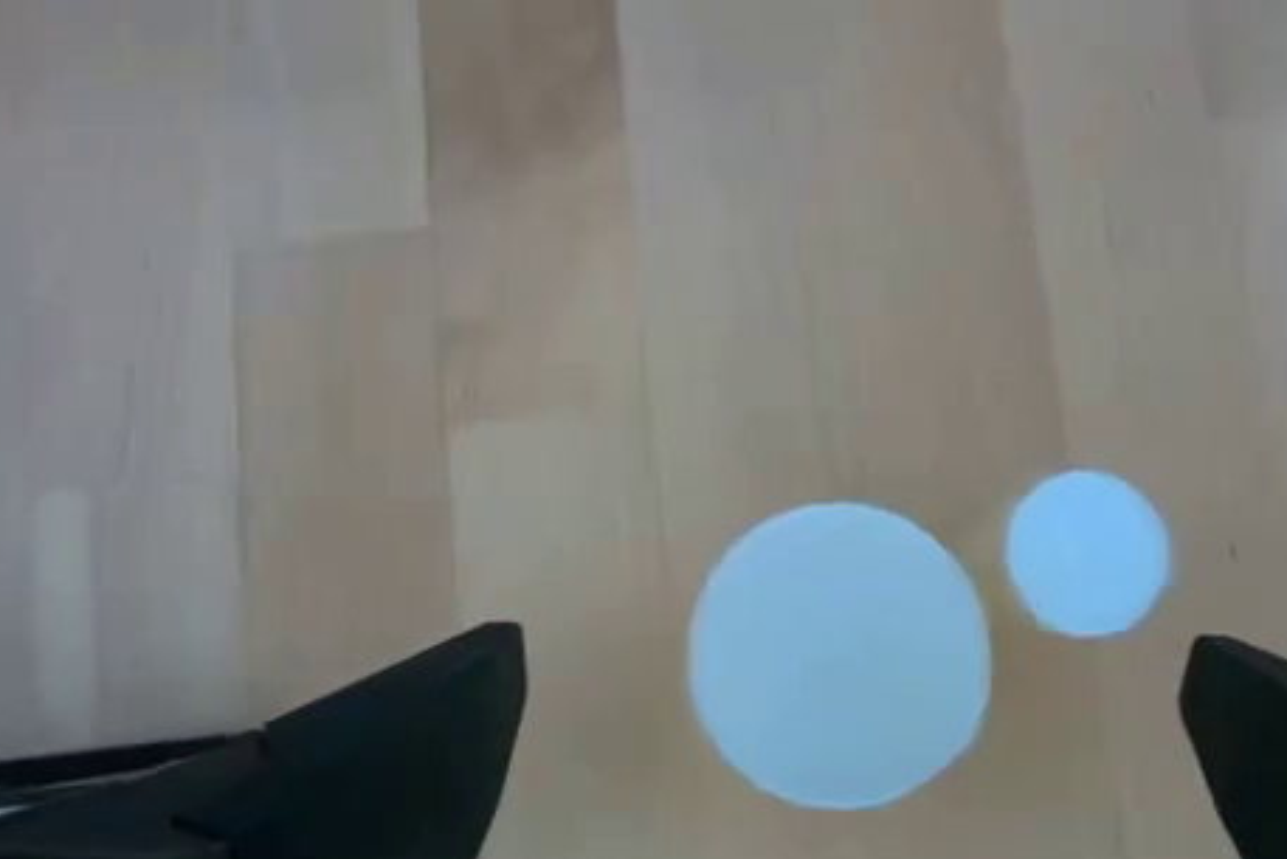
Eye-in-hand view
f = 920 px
At what distance from the camera does the smaller capped bottle at (1088, 553) appear? Round it. Write numbers in words.
Answer: Fourteen centimetres
Is the breadth of the smaller capped bottle at (1088, 553) smaller than 5.3 centimetres? Return a boolean.
Answer: True
